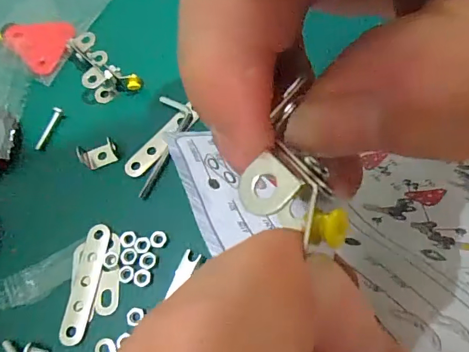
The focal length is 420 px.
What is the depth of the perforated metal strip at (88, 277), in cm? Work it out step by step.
Opposite edges: (97, 224), (66, 346)
True size ≈ 5.2 cm
Size in pixels = √((97 − 66)² + (346 − 224)²) = 126 px
Depth = focal length × true size ÷ size in pixels = 420 × 5.2 ÷ 126 = 17.3 cm
